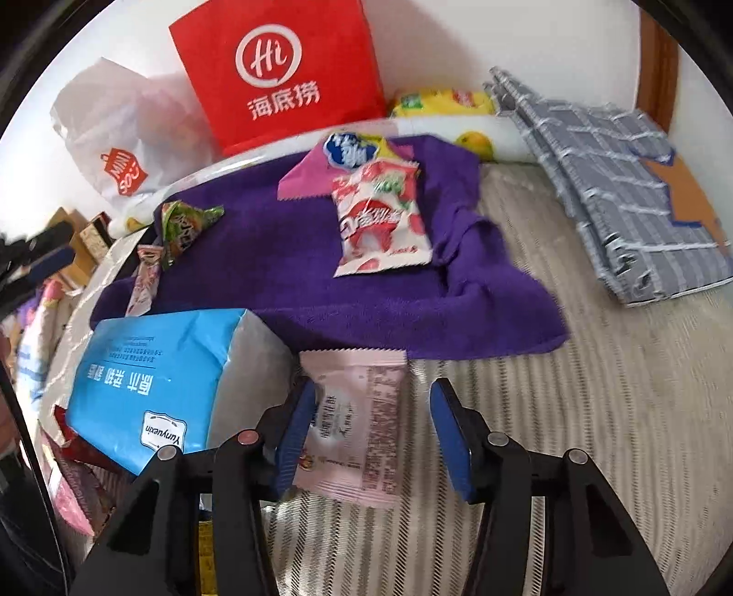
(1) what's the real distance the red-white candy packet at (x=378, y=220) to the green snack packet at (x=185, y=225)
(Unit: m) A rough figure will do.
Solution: around 0.21 meters
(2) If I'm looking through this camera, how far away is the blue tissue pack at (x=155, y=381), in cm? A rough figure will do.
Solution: around 9 centimeters
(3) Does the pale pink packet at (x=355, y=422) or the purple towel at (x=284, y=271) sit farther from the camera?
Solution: the purple towel
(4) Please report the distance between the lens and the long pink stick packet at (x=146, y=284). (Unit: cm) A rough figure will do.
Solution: around 20 centimeters
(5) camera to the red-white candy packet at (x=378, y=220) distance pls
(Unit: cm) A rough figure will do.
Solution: around 16 centimeters
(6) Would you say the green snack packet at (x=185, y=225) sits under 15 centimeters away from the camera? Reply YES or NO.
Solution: NO
